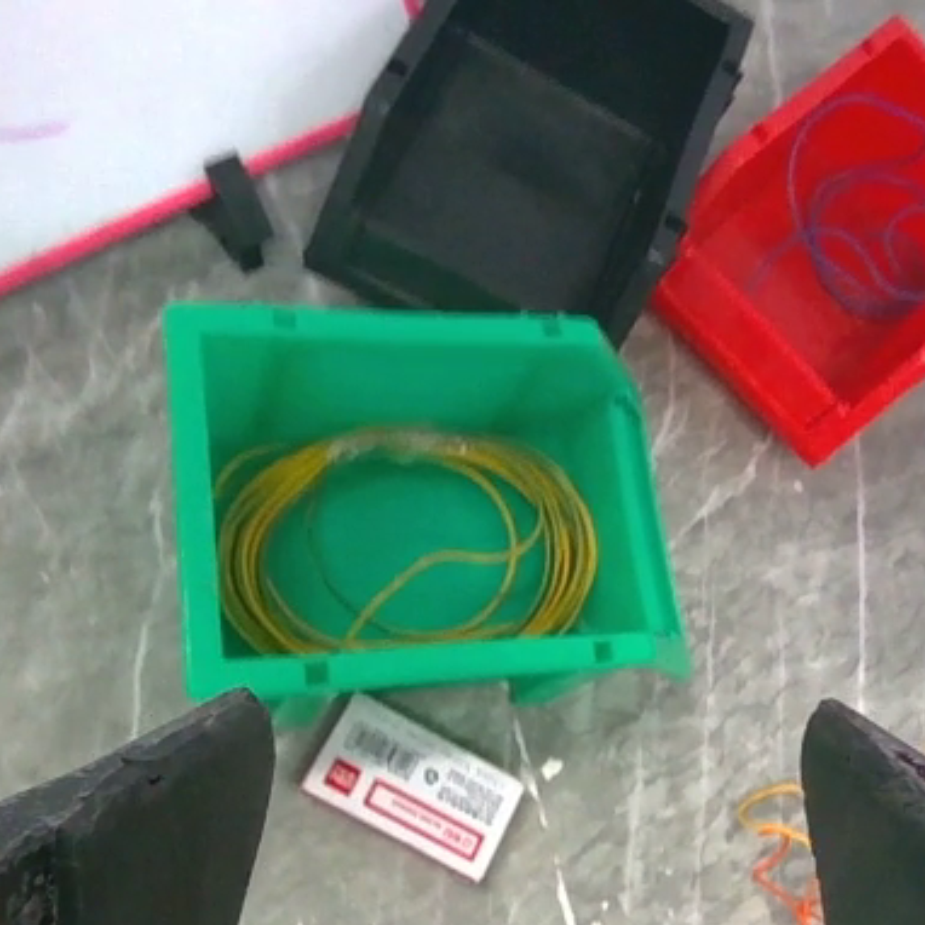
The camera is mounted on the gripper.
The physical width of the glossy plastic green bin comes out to 12.1cm.
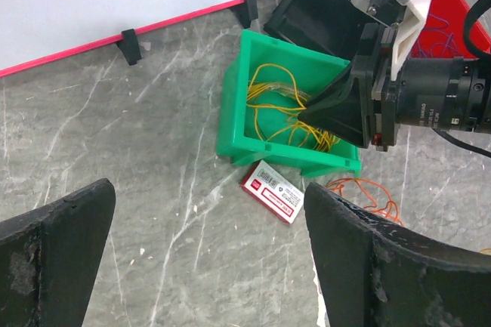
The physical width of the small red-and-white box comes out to 3.8cm.
